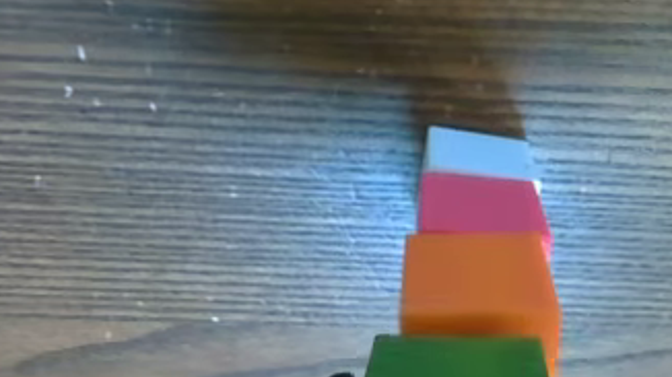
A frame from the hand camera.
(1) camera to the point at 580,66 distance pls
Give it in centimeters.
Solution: 16 centimeters.
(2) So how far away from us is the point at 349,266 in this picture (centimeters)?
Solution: 19 centimeters.
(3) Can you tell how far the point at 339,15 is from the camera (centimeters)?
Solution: 16 centimeters.
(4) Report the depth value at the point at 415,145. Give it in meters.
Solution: 0.17 meters.
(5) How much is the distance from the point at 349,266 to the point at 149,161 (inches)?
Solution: 2 inches.
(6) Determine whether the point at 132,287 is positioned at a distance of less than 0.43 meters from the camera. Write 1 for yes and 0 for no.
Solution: 1
